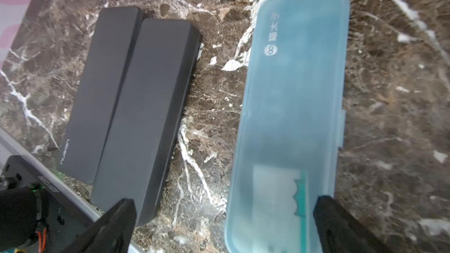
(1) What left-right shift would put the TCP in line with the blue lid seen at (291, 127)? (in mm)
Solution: 53 mm right
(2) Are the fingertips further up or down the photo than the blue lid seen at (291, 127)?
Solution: down
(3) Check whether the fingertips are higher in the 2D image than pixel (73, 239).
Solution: yes
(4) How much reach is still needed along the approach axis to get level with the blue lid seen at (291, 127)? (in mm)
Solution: ~60 mm
